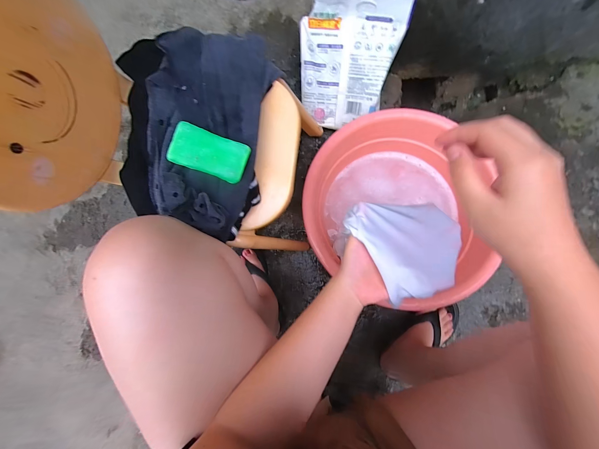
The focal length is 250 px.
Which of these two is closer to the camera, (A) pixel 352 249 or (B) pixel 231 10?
(A) pixel 352 249

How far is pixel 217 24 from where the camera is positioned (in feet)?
2.22

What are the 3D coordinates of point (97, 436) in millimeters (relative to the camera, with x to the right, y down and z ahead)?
(-491, 515, 617)

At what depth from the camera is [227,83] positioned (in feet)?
1.20

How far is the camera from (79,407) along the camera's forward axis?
62.8 cm

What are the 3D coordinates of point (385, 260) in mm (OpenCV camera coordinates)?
(108, 45, 318)

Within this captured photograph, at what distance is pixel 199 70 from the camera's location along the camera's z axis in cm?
35.3

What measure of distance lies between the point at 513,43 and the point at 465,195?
70.6cm

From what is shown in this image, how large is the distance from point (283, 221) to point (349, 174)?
0.745 ft

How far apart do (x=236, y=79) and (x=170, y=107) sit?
0.336 feet

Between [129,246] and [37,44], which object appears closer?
[129,246]

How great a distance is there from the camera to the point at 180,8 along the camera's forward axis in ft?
2.22

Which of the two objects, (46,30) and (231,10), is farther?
(231,10)

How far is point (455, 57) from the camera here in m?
0.67

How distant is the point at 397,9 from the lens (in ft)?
1.80

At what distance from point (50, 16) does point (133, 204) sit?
24.2cm

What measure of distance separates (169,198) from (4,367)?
2.511 feet

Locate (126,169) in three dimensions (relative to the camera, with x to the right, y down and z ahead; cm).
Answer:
(-27.5, -8.7, 40.4)

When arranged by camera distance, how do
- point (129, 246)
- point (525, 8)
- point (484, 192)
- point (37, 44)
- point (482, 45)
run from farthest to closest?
point (482, 45), point (525, 8), point (37, 44), point (129, 246), point (484, 192)

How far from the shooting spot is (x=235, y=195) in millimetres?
379

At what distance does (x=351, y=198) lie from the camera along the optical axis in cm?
68.7

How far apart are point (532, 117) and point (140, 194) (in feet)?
3.17

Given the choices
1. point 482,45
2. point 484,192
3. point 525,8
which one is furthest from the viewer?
point 482,45
